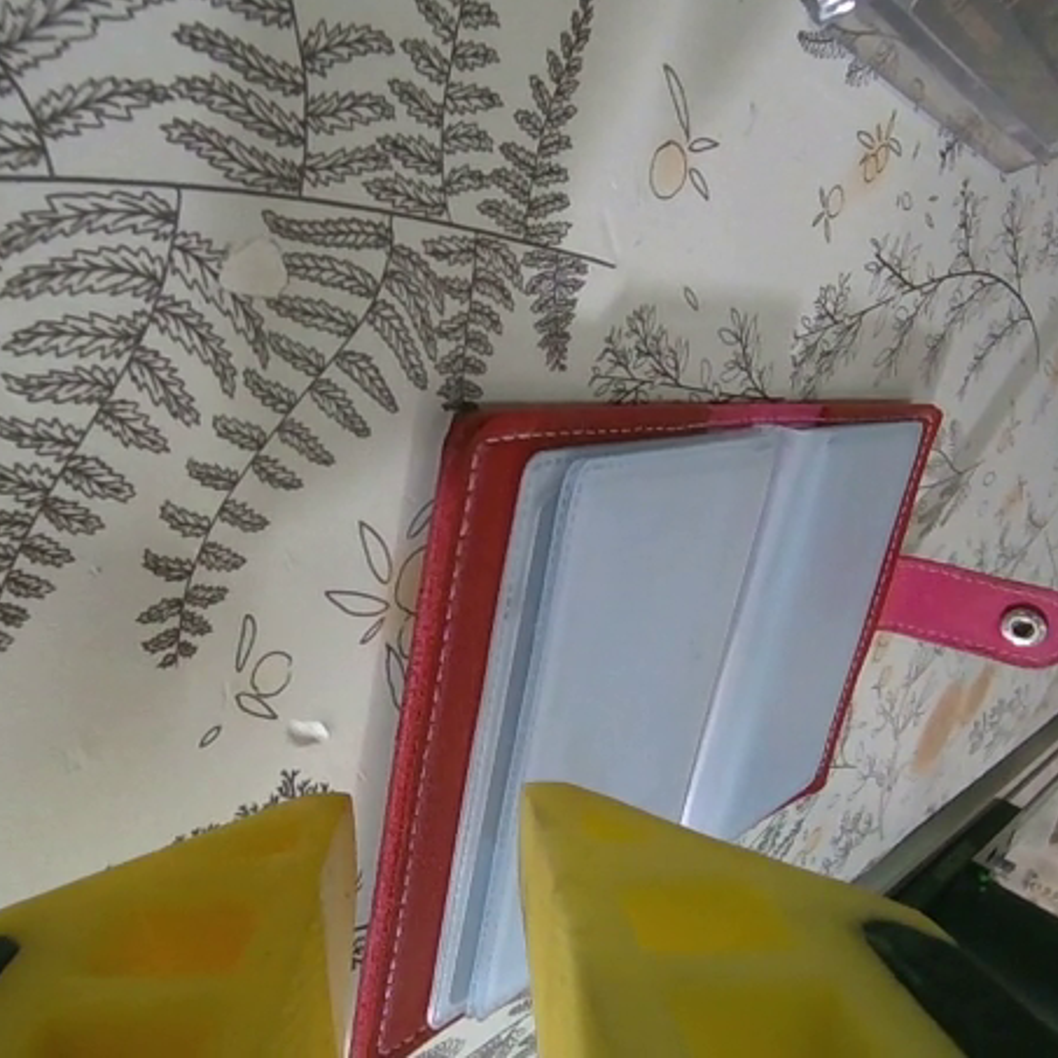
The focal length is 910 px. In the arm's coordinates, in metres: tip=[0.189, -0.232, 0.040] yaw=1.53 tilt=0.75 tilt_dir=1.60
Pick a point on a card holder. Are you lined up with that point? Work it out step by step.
Card holder: pixel (454, 641)
Where the gripper would land, going straight down: (287, 716)
Error right in the picture ≈ 0.022 m
Error up in the picture ≈ 0.004 m
Picture right, in the arm's axes = (cos(yaw), sin(yaw)) = (cos(1.53), sin(1.53)) = (0.041, 0.999)
Picture up, in the arm's axes = (-sin(yaw), cos(yaw)) = (-0.999, 0.041)
Move = error right · picture right + error up · picture up = 0.022 · (0.041, 0.999) + 0.004 · (-0.999, 0.041) = (-0.003, 0.022) m
Target = tip + move = (0.189, -0.232) + (-0.003, 0.022) = (0.186, -0.210) m
Distance to move = √((-0.003)² + 0.022²) = 0.022 m
Lined up (within 0.02 m)? 0.022 ≥ 0.02, so no
